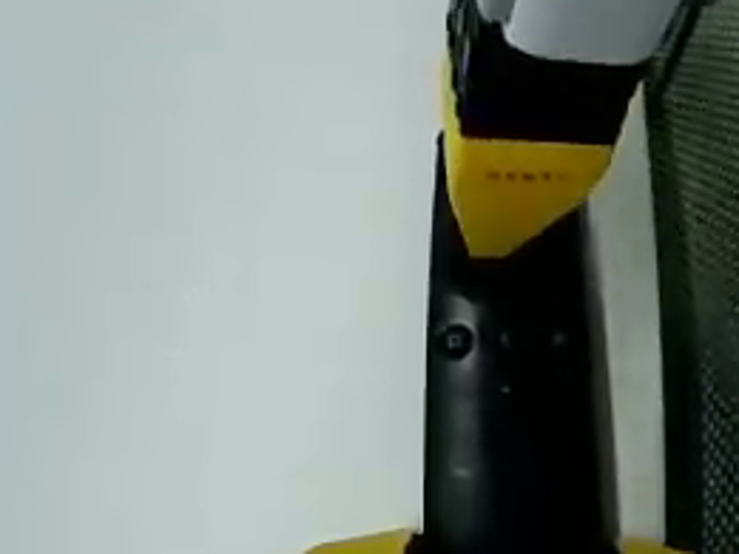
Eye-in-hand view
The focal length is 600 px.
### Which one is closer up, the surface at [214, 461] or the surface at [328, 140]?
the surface at [214, 461]

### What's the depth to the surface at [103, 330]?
17.6 cm

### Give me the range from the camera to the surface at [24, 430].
16.8 cm

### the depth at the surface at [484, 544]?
11.3 cm

